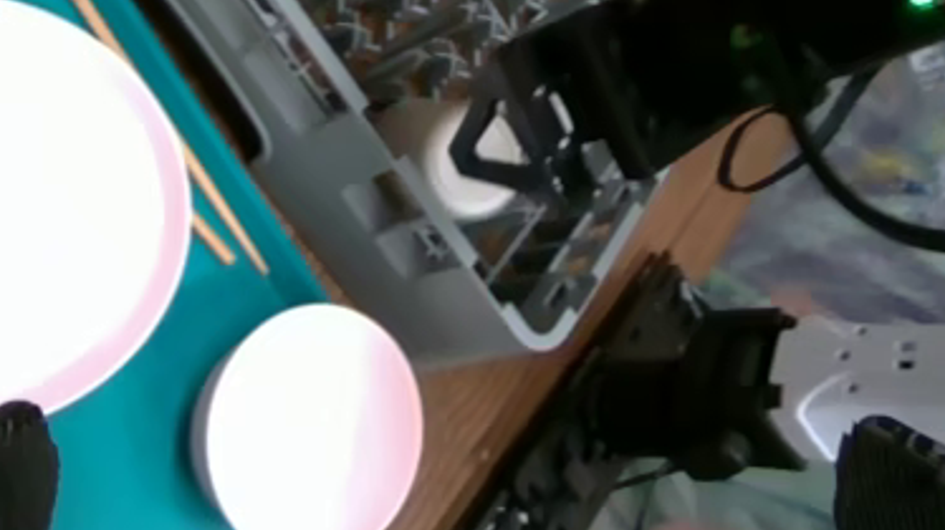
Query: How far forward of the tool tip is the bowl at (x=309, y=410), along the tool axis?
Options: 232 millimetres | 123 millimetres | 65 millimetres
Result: 232 millimetres
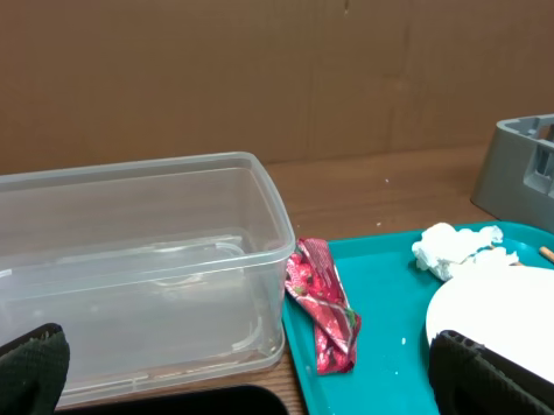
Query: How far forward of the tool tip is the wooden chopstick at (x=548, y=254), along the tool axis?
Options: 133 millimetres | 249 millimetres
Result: 249 millimetres
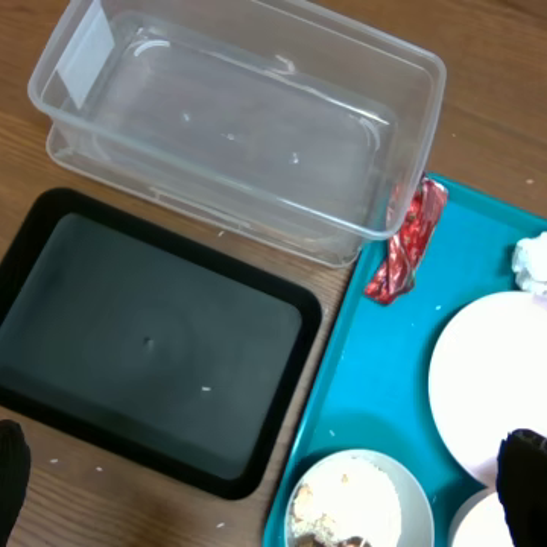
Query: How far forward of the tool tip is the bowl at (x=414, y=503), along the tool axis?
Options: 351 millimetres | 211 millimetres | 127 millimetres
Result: 211 millimetres
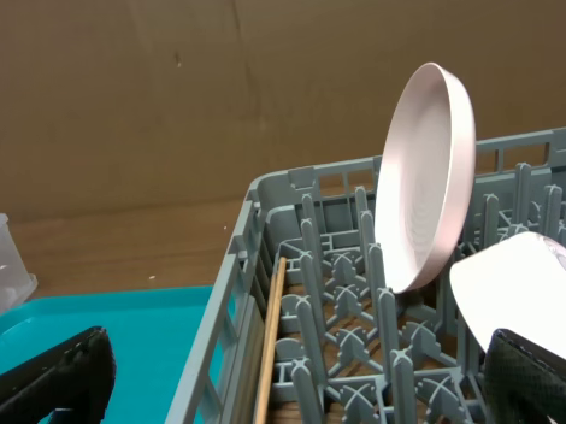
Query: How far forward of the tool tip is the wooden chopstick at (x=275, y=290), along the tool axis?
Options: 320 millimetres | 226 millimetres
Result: 226 millimetres
